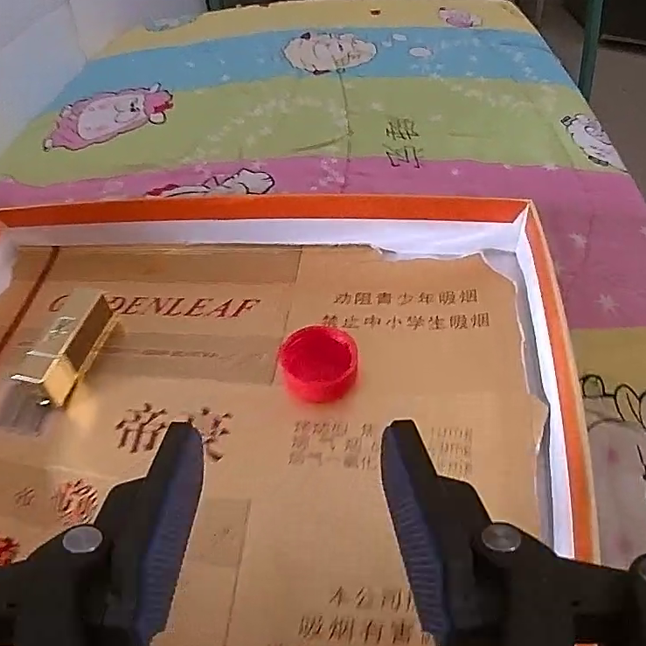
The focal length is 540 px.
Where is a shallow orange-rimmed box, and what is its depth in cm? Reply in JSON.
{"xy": [411, 225], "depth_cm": 24.9}
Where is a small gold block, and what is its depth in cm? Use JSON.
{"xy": [56, 363], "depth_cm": 21.3}
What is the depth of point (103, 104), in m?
0.44
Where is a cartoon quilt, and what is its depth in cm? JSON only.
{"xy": [328, 94], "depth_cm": 39.1}
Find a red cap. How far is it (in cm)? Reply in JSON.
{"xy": [318, 358], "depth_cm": 21.3}
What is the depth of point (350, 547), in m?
0.17
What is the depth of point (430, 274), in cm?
24.6
